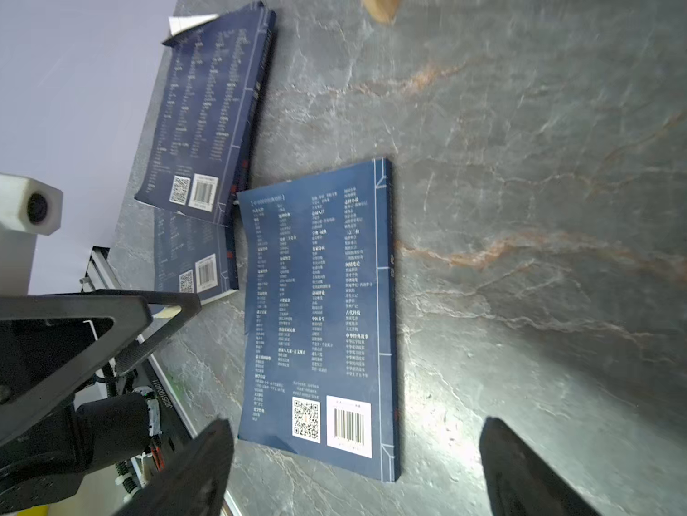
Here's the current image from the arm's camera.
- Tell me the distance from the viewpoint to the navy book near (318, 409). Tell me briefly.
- Depth: 206 mm.
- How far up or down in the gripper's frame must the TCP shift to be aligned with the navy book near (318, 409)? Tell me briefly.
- You'd move 88 mm down.
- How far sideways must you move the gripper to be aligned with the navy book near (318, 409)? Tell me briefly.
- It's 22 mm to the left.
